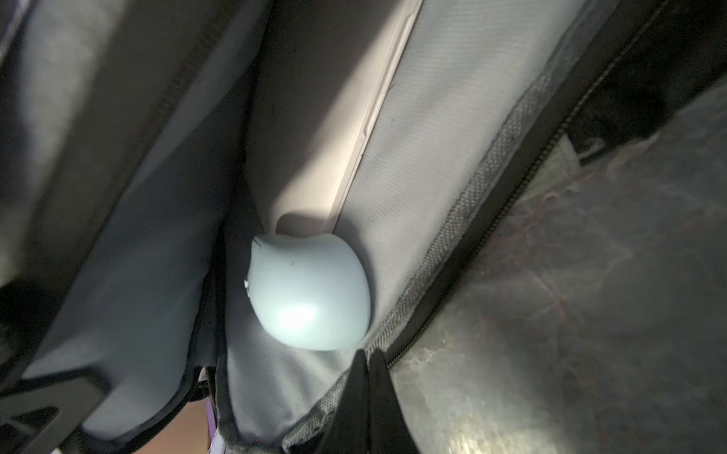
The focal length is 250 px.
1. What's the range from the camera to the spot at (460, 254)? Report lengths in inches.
4.0 inches
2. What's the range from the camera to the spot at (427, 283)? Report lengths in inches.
4.3 inches
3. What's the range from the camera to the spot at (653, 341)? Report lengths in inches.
2.6 inches
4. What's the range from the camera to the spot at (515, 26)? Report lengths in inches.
3.1 inches
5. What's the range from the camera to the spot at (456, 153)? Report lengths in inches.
3.8 inches
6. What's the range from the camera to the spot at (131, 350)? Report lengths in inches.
5.2 inches
